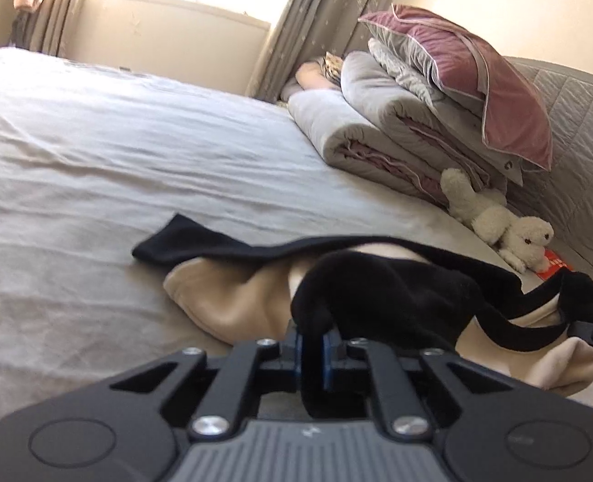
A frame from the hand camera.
1. For point (311, 468) and point (413, 183), which is farther from the camera? Use a full sentence.
In terms of distance to the camera, between point (311, 468) and point (413, 183) the larger belongs to point (413, 183).
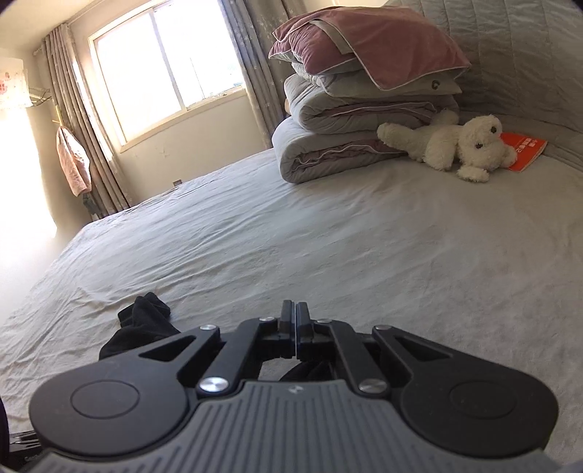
2. For point (176, 175) and point (339, 170), which is farther from the camera? Use a full sentence.
In terms of distance to the camera, between point (176, 175) and point (339, 170) the larger belongs to point (176, 175).
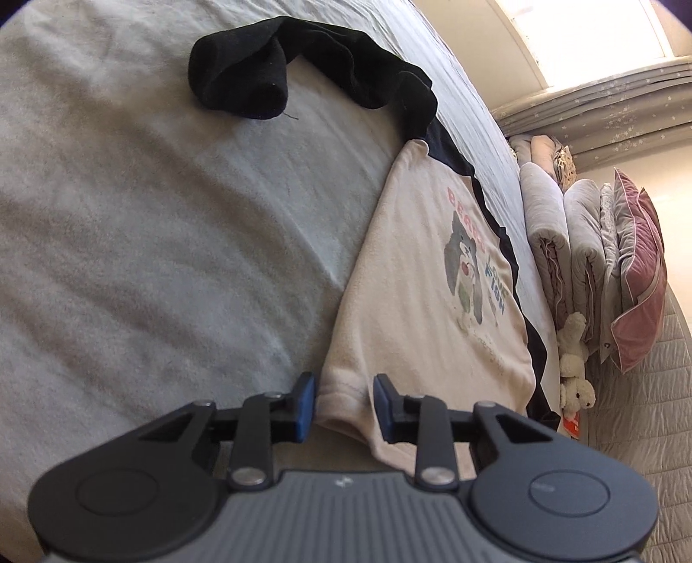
3. For point (530, 81) and point (544, 238), which is farther from the camera? Use a full sentence.
In terms of distance to the camera, between point (530, 81) and point (544, 238) the larger belongs to point (530, 81).
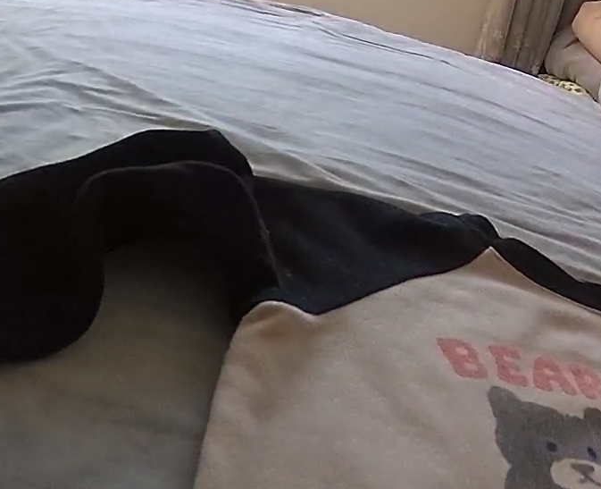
4. For point (150, 297) and point (258, 27), which is farther from the camera? Use a full sentence.
In terms of distance to the camera, between point (150, 297) and point (258, 27) the larger belongs to point (258, 27).
